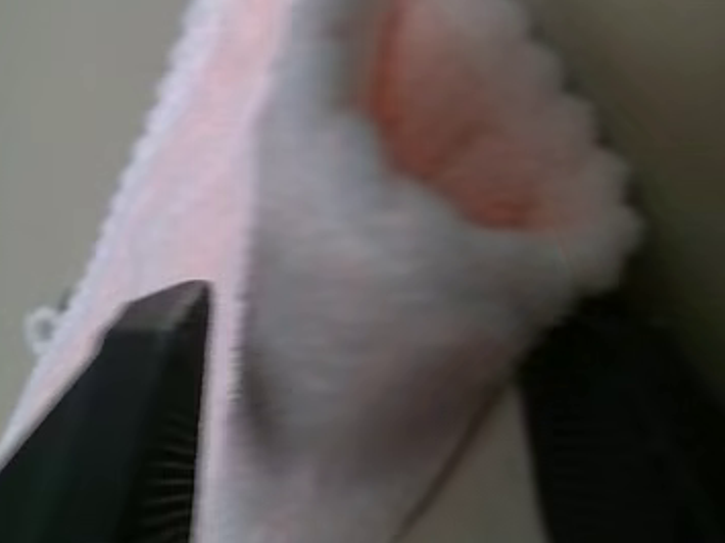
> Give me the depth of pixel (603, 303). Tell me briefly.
The scene depth at pixel (603, 303) is 79 mm.
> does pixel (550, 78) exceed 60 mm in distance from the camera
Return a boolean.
true
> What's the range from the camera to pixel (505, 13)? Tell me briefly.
Measured from the camera, pixel (505, 13) is 89 mm away.
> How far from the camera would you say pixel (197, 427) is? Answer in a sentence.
From the look of it, pixel (197, 427) is 77 mm from the camera.
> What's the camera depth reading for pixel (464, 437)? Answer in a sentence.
The estimated depth of pixel (464, 437) from the camera is 94 mm.
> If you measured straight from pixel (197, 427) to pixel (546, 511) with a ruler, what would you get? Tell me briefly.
distance from pixel (197, 427) to pixel (546, 511) is roughly 33 mm
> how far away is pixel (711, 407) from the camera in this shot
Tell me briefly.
Pixel (711, 407) lies at roughly 73 mm from the camera.
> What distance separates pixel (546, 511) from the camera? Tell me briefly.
The camera is separated from pixel (546, 511) by 77 mm.
